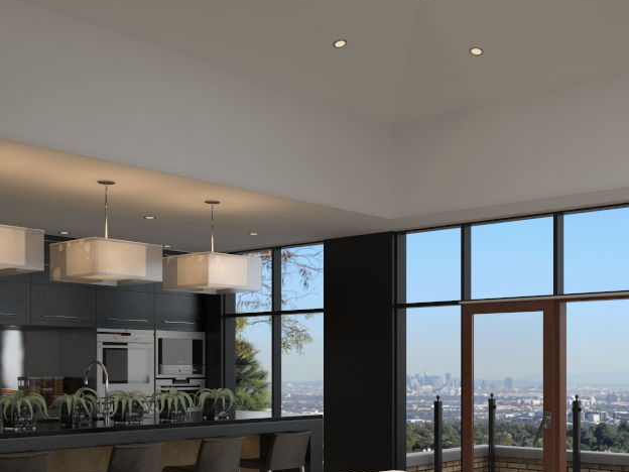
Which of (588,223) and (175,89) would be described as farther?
(588,223)

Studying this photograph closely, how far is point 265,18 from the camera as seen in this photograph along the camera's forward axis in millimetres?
6131

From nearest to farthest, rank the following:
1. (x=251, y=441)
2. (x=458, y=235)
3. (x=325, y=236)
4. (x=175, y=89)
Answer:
(x=175, y=89), (x=251, y=441), (x=458, y=235), (x=325, y=236)

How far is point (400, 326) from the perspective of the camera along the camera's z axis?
27.6 ft

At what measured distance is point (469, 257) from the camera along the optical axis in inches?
314

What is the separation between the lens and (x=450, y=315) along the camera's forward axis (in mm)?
8039

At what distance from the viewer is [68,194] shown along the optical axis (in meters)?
6.90

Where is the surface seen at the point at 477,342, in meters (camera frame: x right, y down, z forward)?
(1.43, 0.92, 7.71)

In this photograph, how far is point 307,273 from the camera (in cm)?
933

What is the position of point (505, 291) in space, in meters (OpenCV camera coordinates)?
(1.66, 0.48, 7.67)

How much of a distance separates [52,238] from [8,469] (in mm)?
4275

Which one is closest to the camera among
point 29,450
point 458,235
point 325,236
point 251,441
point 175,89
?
point 29,450

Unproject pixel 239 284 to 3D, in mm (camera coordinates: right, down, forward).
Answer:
(-572, 377, 6864)

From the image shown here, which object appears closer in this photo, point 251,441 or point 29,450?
point 29,450

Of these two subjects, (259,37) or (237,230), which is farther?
(237,230)

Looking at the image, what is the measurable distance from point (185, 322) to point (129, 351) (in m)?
0.81

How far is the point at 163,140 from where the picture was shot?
614 cm

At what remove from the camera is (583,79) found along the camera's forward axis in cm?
670

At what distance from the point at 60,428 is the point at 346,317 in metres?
3.83

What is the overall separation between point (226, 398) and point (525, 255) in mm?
2860

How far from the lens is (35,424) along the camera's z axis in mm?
5449

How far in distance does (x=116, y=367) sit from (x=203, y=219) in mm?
2270

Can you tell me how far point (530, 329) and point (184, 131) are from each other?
325 centimetres
